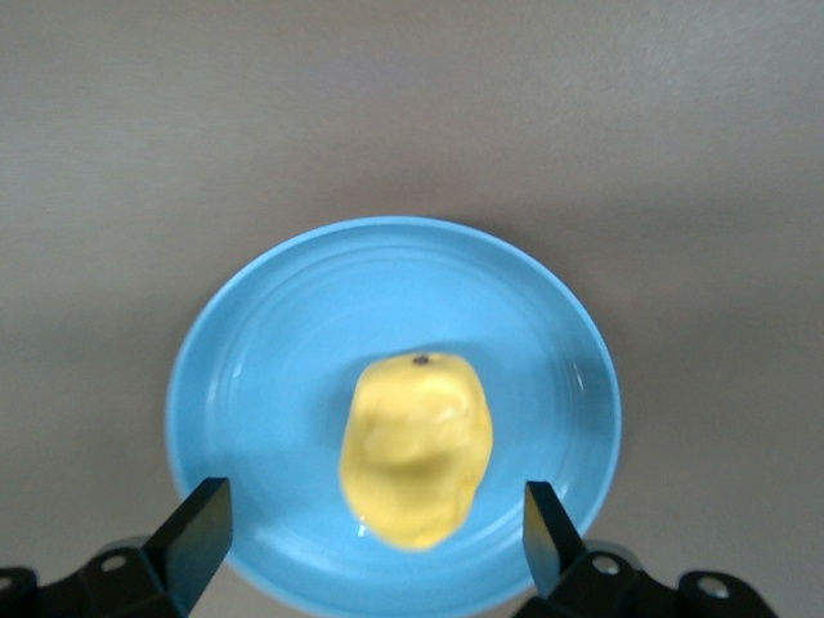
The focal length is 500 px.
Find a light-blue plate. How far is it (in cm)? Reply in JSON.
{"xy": [355, 292], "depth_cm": 22.0}
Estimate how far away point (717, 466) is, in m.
0.250
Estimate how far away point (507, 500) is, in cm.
24.4
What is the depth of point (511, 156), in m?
0.213
